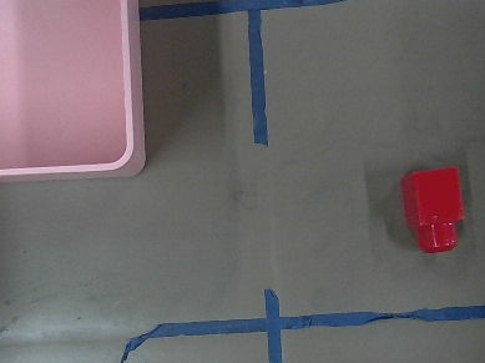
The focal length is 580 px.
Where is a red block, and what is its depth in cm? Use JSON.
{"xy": [432, 207], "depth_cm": 39.7}
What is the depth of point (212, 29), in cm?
43.2
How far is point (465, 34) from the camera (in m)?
0.42
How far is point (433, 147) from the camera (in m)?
0.43
